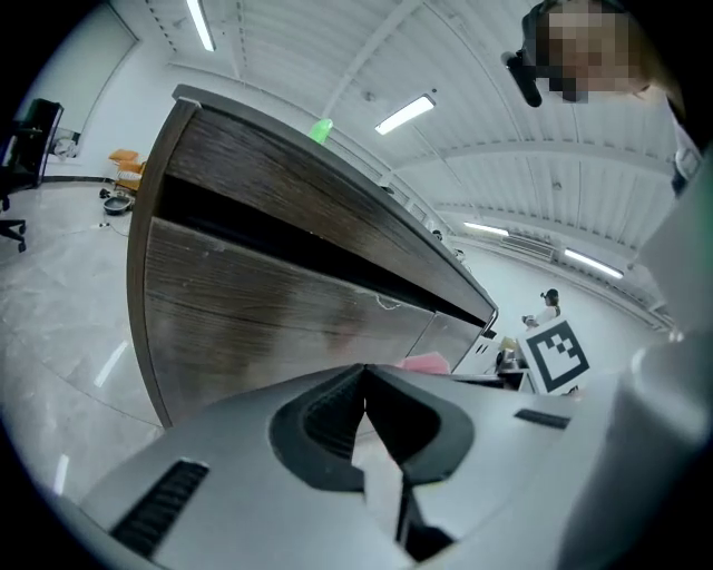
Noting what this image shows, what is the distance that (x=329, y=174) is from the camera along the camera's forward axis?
0.378ft

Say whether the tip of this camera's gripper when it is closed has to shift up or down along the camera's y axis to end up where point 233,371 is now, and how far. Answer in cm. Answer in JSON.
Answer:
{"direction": "down", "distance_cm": 3.8}

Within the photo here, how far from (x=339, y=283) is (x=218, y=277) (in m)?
0.104

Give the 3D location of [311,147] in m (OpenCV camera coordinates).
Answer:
(-0.035, -0.101, 0.101)

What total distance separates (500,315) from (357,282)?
4551 millimetres

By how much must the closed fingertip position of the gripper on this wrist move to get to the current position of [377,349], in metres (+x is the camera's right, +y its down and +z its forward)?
(0.019, 0.042, 0.128)

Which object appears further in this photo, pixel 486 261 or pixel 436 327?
pixel 486 261

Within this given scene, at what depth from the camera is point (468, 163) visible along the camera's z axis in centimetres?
212.7

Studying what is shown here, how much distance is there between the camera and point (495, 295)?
3.438 meters

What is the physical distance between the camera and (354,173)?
0.405ft

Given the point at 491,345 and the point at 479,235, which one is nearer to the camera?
the point at 491,345

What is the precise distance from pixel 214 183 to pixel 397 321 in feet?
0.804

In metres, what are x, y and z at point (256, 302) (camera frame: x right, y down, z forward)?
(-0.087, 0.015, 0.129)

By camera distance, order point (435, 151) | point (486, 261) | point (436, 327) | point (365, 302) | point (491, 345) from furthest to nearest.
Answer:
1. point (486, 261)
2. point (435, 151)
3. point (491, 345)
4. point (436, 327)
5. point (365, 302)

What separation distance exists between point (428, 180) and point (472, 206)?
1.153 meters

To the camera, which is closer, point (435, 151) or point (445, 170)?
point (435, 151)

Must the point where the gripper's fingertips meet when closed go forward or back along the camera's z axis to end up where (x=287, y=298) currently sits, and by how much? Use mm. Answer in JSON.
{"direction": "forward", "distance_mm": 32}

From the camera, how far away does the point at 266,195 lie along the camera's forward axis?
0.102 meters

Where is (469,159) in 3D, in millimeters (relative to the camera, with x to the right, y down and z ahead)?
(1782, -2017, 2044)

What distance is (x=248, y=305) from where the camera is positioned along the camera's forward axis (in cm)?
12.7

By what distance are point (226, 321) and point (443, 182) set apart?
4136mm

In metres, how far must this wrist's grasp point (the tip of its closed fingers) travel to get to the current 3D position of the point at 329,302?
0.075

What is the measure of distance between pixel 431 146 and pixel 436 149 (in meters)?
0.107

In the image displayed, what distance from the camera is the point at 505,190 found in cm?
215.8

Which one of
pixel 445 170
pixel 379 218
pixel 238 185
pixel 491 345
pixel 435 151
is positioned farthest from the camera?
pixel 445 170

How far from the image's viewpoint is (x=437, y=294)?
0.819ft

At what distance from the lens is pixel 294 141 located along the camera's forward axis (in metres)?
0.094
